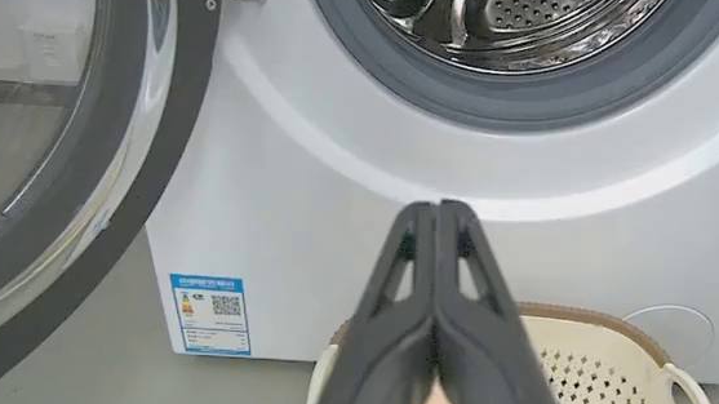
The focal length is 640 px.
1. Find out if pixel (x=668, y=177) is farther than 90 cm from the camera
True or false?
false
